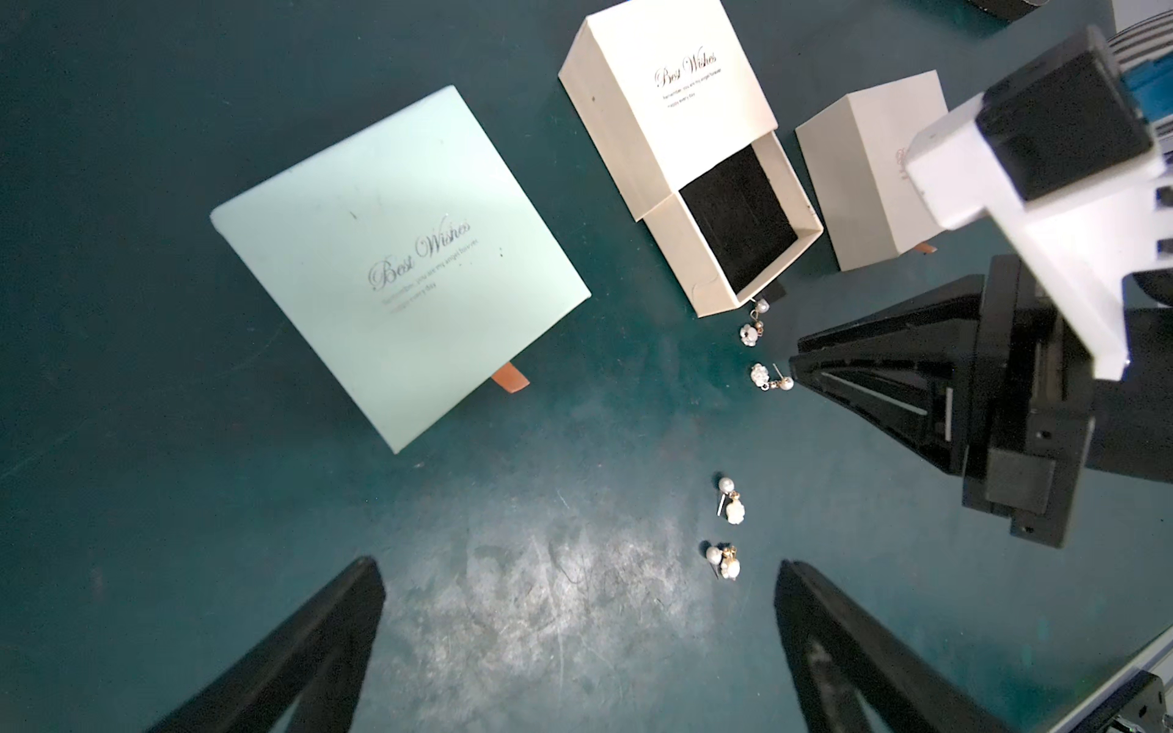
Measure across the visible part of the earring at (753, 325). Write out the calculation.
Real span ≈ 2.8 cm
Edges: (745, 344), (765, 300)
Apparent span = √((765 − 745)² + (344 − 300)²) = 48 px
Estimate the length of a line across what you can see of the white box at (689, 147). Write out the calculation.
Real span ≈ 8.4 cm
Edges: (617, 185), (769, 107)
Apparent span = √((769 − 617)² + (185 − 107)²) = 171 px
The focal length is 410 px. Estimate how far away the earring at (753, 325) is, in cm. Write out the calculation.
Depth = focal length × real span / apparent span = 410 × 2.8 / 48 = 23.9 cm
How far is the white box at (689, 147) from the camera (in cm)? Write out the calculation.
Depth = focal length × real span / apparent span = 410 × 8.4 / 171 = 20.1 cm
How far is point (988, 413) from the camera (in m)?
0.154
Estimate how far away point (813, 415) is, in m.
0.251
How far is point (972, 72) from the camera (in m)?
0.341
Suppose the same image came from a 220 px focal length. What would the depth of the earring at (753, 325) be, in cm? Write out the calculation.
Depth = focal length × real span / apparent span = 220 × 2.8 / 48 = 12.8 cm
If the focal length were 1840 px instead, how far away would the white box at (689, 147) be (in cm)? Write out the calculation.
Depth = focal length × real span / apparent span = 1840 × 8.4 / 171 = 90.4 cm
